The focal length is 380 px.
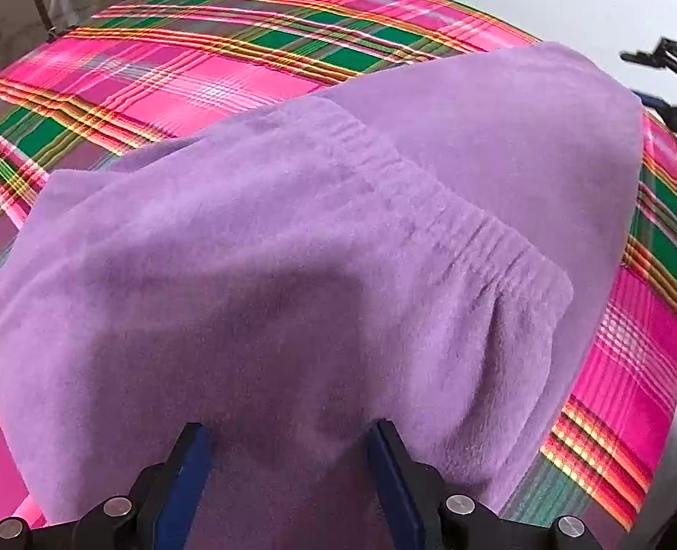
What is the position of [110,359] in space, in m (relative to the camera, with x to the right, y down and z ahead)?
(-0.082, 0.029, 0.119)

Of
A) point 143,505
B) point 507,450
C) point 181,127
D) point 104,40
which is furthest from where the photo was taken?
point 104,40

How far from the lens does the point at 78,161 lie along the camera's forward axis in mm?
200

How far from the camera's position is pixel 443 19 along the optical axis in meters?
0.35

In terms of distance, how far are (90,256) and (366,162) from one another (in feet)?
0.42

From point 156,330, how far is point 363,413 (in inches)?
3.10

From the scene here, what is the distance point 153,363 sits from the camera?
121 mm

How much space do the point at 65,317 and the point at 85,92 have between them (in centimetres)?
24.2

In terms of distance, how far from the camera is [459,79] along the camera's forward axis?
0.767 feet

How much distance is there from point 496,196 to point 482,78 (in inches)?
5.06

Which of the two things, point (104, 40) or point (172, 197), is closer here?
point (172, 197)

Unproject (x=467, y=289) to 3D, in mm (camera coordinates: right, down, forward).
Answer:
(51, 5, 147)

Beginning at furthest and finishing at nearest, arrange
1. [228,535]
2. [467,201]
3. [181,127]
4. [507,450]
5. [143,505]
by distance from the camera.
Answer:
1. [181,127]
2. [467,201]
3. [507,450]
4. [228,535]
5. [143,505]

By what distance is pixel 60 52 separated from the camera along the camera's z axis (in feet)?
1.05

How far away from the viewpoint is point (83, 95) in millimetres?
246

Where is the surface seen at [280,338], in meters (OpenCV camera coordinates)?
(-0.020, 0.022, 0.130)

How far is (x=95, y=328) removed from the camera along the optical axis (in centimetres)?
12.3

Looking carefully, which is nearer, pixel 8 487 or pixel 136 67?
pixel 8 487

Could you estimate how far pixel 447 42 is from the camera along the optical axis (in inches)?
12.01

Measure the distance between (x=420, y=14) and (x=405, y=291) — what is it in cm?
36.4

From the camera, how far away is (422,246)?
15.5 cm

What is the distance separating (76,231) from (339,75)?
201 mm

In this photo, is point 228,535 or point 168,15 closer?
point 228,535
